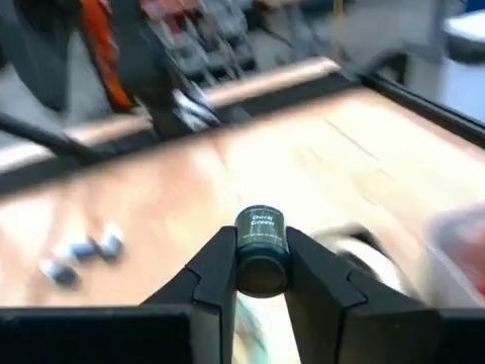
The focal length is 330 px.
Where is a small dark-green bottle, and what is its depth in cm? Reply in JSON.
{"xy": [261, 248], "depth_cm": 8.7}
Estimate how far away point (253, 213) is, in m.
0.107
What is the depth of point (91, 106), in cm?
262.9
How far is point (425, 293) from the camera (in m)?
0.240
